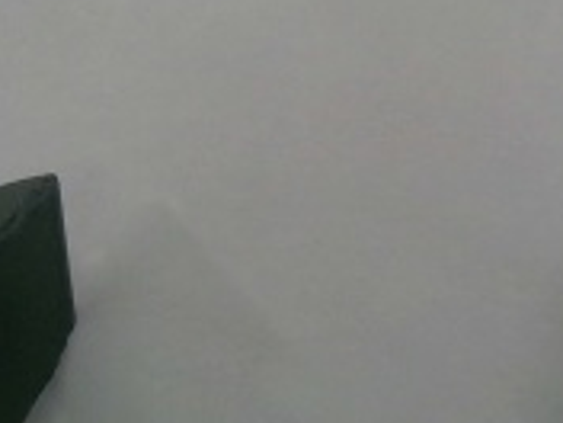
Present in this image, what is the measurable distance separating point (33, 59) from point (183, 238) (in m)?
0.043

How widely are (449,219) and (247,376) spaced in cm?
3.8

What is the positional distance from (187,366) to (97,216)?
0.089 ft

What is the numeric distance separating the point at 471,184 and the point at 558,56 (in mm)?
30

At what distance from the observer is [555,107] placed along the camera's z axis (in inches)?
4.42

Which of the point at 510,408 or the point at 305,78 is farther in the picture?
the point at 305,78

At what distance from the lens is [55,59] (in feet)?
0.393

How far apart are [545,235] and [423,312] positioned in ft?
0.075

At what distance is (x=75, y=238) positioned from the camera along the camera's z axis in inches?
4.21

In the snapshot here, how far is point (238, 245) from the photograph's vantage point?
10.5 cm

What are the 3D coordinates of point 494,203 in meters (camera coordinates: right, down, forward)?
(0.033, -0.001, 0.106)

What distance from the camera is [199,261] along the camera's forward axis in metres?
0.104

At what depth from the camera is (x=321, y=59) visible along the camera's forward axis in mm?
118

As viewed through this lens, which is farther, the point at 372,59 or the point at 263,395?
the point at 372,59

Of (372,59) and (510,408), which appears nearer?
(510,408)

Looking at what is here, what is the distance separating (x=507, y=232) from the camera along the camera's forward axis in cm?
10.4

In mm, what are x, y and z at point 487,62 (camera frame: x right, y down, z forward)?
(36, -26, 117)

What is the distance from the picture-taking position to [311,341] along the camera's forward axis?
99mm

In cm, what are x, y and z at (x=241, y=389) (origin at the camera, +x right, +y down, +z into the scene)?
(-0.5, 2.4, 9.7)

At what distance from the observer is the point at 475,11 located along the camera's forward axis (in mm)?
121

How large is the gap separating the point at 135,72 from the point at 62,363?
4.9 cm
